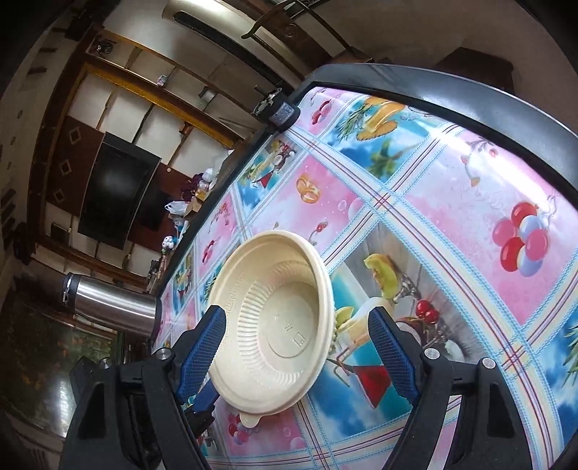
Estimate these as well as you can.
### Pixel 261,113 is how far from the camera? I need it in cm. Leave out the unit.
31.0

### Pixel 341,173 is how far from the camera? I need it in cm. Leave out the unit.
20.1

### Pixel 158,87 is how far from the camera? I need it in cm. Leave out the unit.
125.8

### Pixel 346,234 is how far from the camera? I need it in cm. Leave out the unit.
17.5

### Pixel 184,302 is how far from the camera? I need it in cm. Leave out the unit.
38.8

